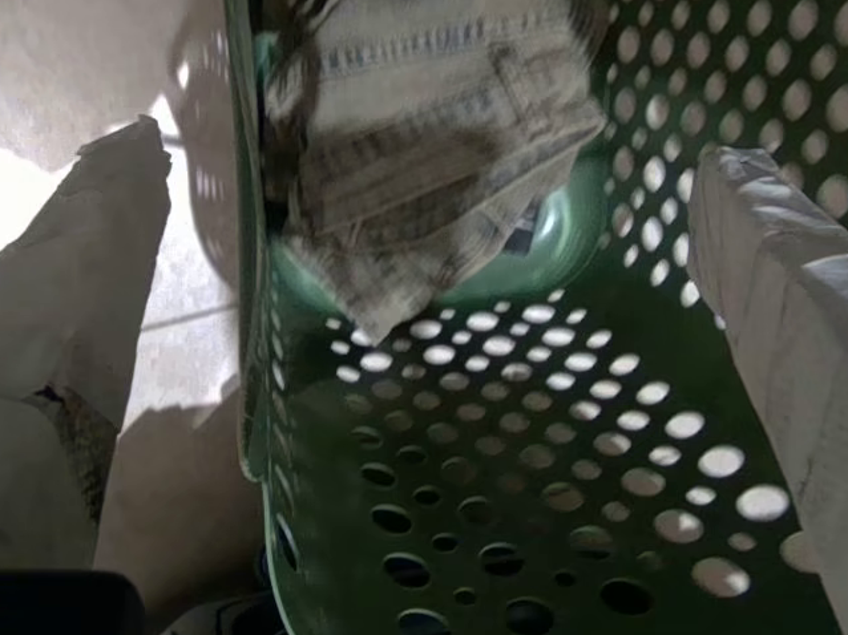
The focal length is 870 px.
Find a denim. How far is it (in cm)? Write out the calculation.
Pixel: (431, 114)
Endpoints: (286, 53), (590, 53)
Apparent size = 590 - 286 = 304 px
Real size ≈ 17.5 cm
Depth = focal length × real size / apparent size = 870 × 17.5 / 304 = 50.1 cm
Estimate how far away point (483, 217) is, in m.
0.48
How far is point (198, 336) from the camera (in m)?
0.59
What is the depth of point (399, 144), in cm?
47.7
